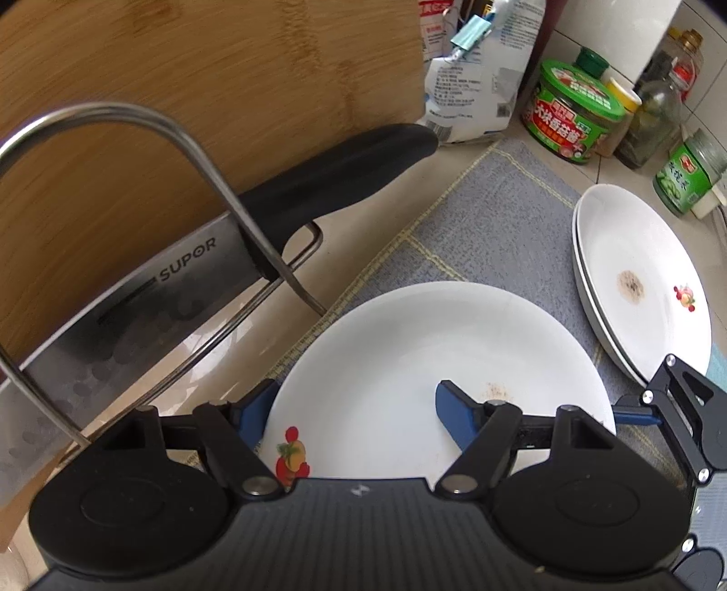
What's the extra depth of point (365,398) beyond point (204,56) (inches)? 2.9 in.
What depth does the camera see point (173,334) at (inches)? 4.5 in.
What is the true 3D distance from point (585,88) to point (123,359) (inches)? 16.5 in.
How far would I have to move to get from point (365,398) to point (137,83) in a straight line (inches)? 5.9 in.
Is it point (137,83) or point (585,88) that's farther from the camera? Point (585,88).
